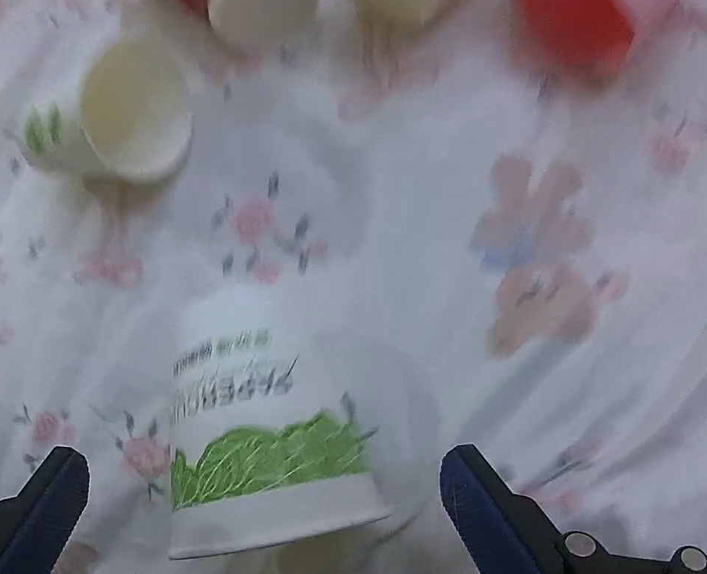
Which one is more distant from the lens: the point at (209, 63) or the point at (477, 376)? The point at (209, 63)
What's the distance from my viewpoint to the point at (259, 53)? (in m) Approx. 0.216 m
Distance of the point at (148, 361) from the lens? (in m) Approx. 0.196 m
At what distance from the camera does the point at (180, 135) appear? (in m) Approx. 0.212 m
